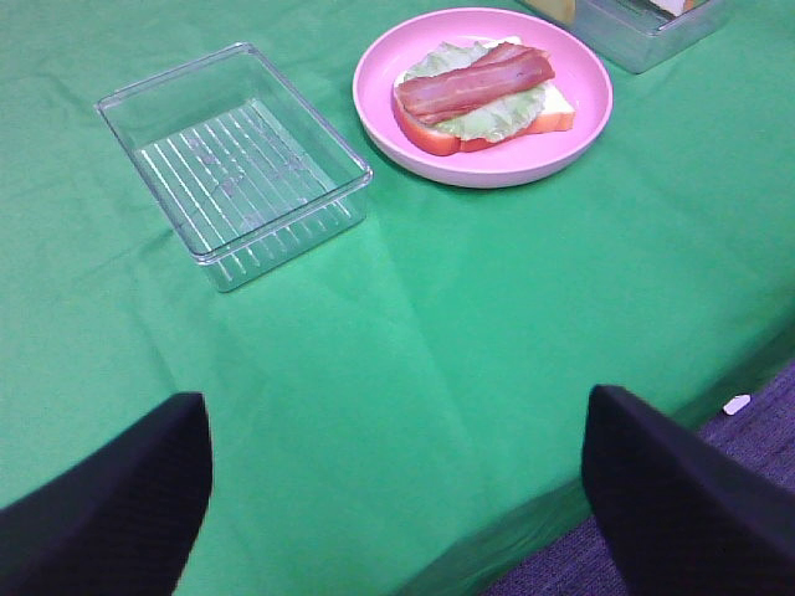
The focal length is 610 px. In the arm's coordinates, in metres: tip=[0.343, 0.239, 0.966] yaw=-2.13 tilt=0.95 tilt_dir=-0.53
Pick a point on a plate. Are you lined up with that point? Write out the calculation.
Plate: pixel (528, 158)
Going straight down, the gripper lands at: (395, 588)
Gap right in the image ≈ 0.103 m
Gap up in the image ≈ 0.308 m
Image right, in the arm's axes = (cos(yaw), sin(yaw)) = (cos(-2.13), sin(-2.13)) = (-0.531, -0.848)
Image up, in the arm's axes = (-sin(yaw), cos(yaw)) = (0.848, -0.531)
Move = gap right * image right + gap up * image up = 0.103 * (-0.531, -0.848) + 0.308 * (0.848, -0.531) = (0.206, -0.251) m
New position = tip + move = (0.343, 0.239) + (0.206, -0.251) = (0.549, -0.012) m
Length of the move = sqrt(0.206^2 + (-0.251)^2) = 0.325 m
Lined up (within 0.02 m)? 0.325 >= 0.02, so no
